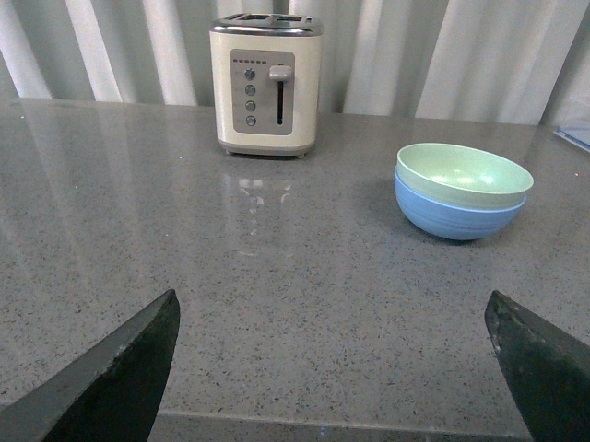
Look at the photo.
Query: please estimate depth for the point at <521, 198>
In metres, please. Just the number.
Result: 0.337
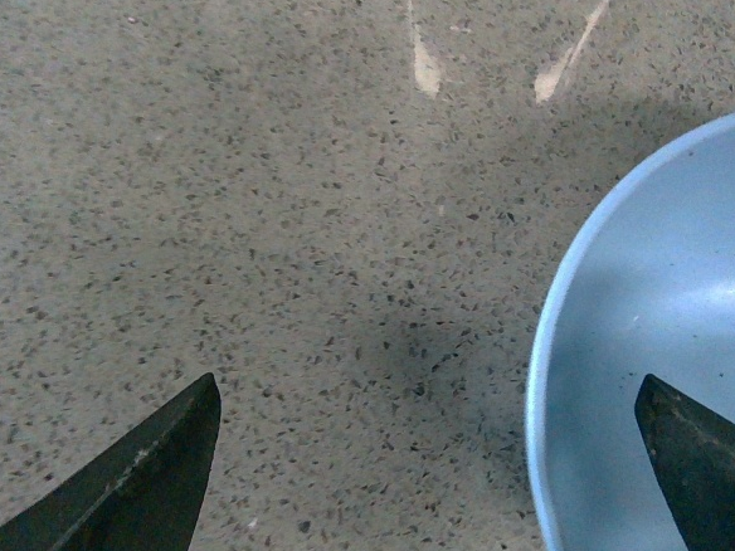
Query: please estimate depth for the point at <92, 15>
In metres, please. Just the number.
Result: 0.194
